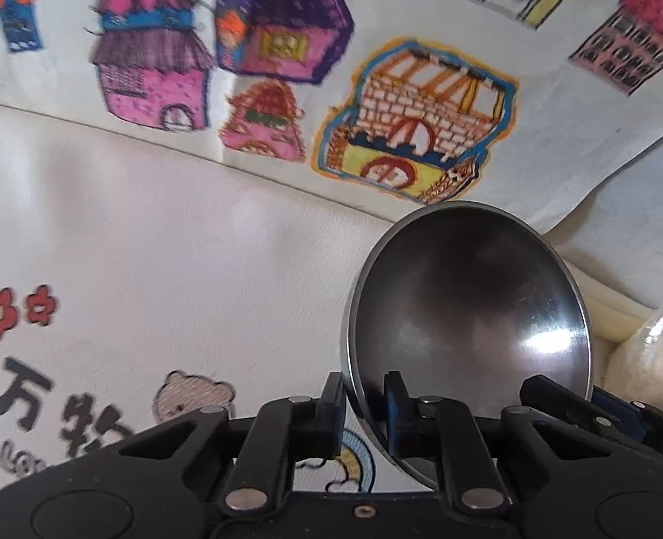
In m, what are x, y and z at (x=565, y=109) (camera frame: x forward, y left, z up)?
(0.147, -0.102, 0.073)

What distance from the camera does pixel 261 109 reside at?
0.190 m

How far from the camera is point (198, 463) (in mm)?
71

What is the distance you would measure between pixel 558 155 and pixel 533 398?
0.117 meters

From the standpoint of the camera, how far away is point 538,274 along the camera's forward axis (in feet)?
0.550

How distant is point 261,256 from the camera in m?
0.213

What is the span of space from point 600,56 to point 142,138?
246mm

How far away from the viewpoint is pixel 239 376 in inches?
7.36

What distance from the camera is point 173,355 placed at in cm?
18.3

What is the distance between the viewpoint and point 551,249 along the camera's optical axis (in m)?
0.165

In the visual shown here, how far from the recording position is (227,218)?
8.53 inches

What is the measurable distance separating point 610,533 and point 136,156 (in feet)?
0.857

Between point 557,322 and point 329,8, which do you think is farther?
point 557,322

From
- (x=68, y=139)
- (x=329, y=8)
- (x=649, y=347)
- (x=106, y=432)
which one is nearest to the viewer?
(x=329, y=8)

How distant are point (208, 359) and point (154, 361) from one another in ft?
0.089

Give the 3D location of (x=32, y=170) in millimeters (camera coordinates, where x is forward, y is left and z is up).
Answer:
(195, 187, 63)

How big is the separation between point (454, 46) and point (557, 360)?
0.474ft

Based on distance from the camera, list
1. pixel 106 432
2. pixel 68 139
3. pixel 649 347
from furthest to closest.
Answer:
pixel 68 139, pixel 649 347, pixel 106 432

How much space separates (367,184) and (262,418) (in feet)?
0.515

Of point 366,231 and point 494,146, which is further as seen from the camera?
point 366,231

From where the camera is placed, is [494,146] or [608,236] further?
[608,236]

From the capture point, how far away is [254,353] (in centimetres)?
19.3

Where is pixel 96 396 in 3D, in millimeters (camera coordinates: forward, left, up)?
(164, 115, -59)
